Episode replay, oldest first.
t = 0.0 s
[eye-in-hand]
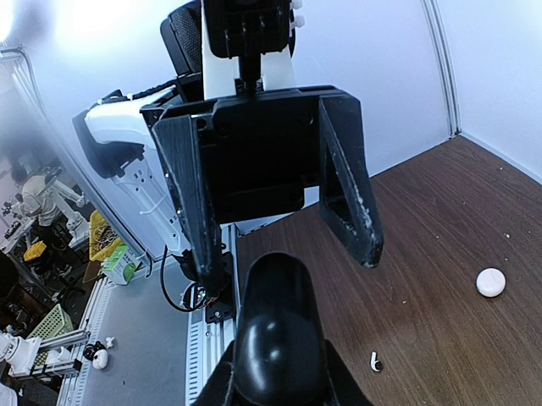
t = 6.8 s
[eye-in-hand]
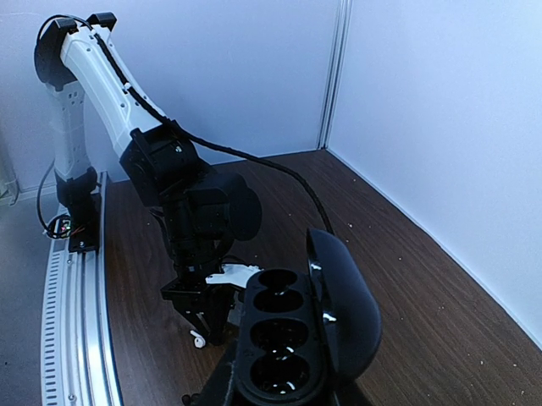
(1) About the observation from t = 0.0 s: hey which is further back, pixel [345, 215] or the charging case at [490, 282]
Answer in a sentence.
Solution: I think the charging case at [490, 282].
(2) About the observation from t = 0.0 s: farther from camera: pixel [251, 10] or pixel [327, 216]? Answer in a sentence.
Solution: Pixel [327, 216] is the farther one.
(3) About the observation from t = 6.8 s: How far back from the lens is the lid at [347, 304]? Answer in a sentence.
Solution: Its depth is about 66 mm.
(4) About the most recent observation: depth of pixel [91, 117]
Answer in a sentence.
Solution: The depth is 624 mm.
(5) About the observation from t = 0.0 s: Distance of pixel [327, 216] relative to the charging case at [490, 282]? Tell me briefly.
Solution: roughly 385 mm
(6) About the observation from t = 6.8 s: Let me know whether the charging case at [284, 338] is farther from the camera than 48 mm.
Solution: Yes.
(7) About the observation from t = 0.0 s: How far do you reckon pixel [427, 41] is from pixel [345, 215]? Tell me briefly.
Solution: 745 mm or so.
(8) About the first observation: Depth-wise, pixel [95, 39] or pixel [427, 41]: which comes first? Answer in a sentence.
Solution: Pixel [95, 39] sits closer.
